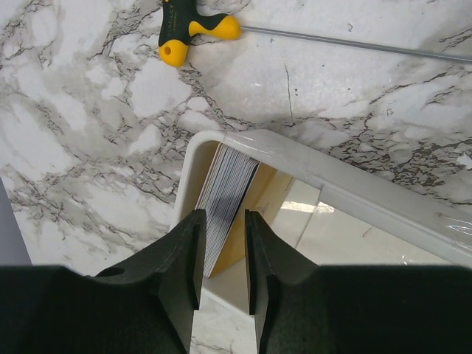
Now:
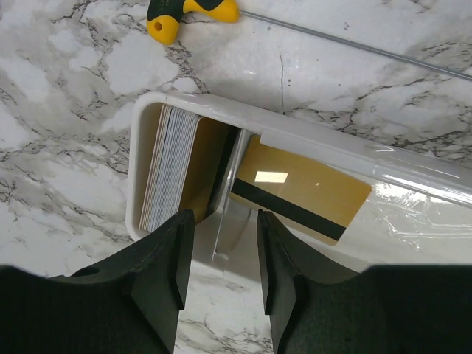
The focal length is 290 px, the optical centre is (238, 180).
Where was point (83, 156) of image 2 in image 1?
[114, 178]
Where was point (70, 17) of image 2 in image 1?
[101, 53]
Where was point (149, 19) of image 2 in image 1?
[160, 45]
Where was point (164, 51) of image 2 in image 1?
[177, 74]
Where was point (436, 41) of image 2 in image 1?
[456, 29]
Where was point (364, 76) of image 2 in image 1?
[376, 77]
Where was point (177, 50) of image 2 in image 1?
[189, 71]
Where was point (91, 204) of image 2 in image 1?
[123, 223]
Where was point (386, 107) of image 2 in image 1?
[405, 108]
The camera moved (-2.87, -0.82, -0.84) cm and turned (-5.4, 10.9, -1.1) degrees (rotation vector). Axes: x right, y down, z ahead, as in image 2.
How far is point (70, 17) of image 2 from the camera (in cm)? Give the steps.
Match in image 1: (101, 53)
Lens distortion: small
Without the rotation = (101, 53) rotated by (5.4, -10.9, 1.1) degrees = (19, -3)
Parallax in x = 19 − 70 = -51 px
Pixels from centre = 19 − 238 = -219 px
Depth = (focal length × move right − pixels from centre × move ahead) ÷ parallax = (290 × (-2.87) − (-219) × (-0.84)) ÷ (-51) = (-832.3 − 183.96) ÷ (-51) = -1016.26 ÷ (-51) = 19.9 cm
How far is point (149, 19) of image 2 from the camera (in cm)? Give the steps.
Match in image 1: (160, 45)
Lens distortion: small
Without the rotation = (160, 45) rotated by (5.4, -10.9, 1.1) degrees = (94, -4)
Parallax in x = 94 − 149 = -55 px
Pixels from centre = 94 − 238 = -144 px
Depth = (focal length × move right − pixels from centre × move ahead) ÷ parallax = (290 × (-2.87) − (-144) × (-0.84)) ÷ (-55) = (-832.3 − 120.96) ÷ (-55) = -953.26 ÷ (-55) = 17.3 cm
